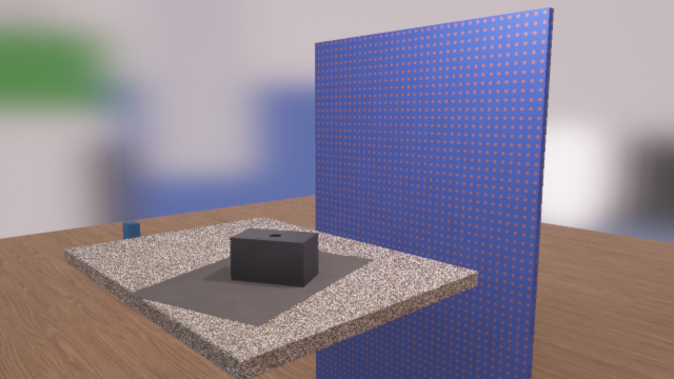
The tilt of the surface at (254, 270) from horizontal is 90 degrees.
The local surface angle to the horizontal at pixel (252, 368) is 90 degrees.
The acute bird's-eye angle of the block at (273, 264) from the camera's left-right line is 16 degrees.
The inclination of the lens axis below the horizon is 8 degrees.
